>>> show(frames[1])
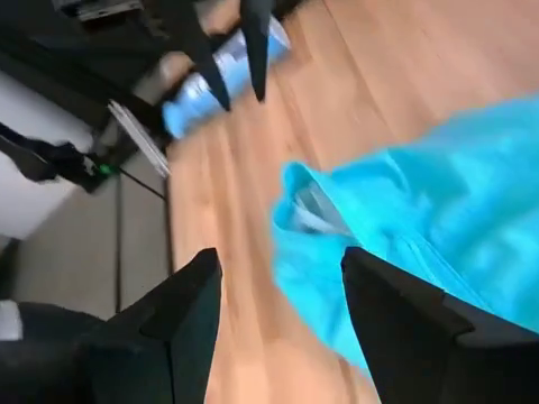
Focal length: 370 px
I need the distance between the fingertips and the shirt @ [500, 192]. 227 mm
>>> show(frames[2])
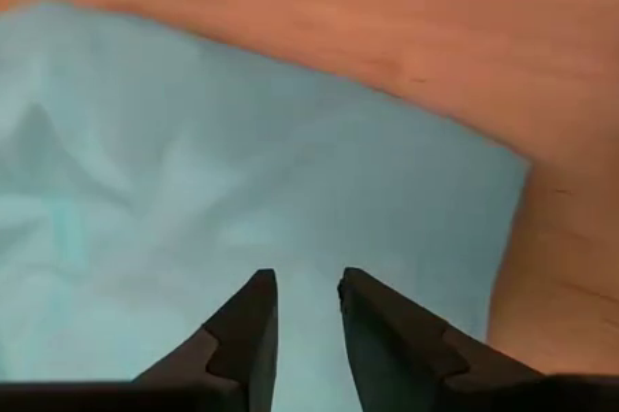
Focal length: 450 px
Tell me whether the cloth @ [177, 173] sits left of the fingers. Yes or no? yes
